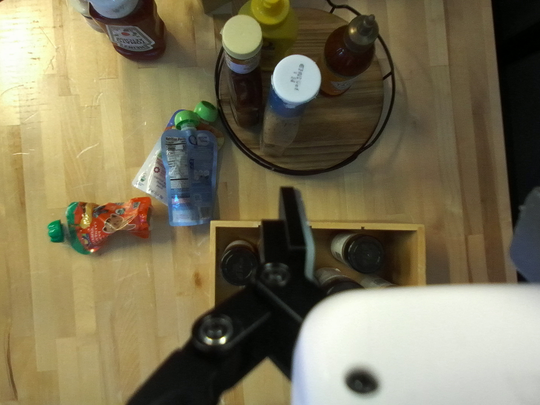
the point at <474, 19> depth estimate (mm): 588
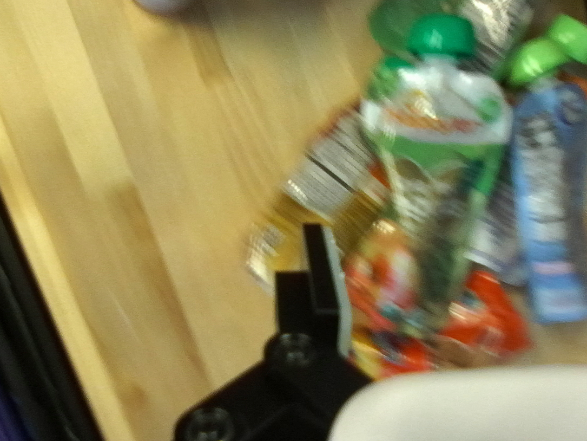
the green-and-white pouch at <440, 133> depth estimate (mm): 294
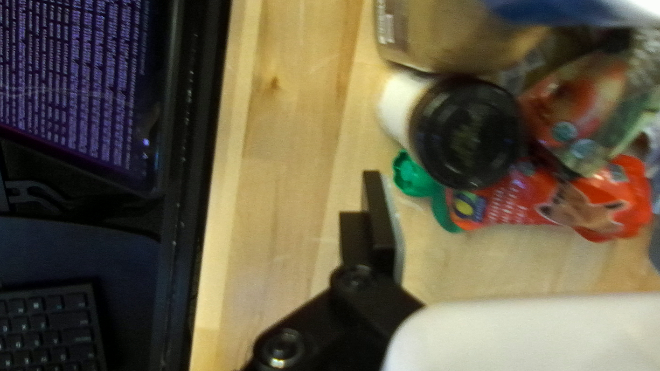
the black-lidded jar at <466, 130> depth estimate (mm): 192
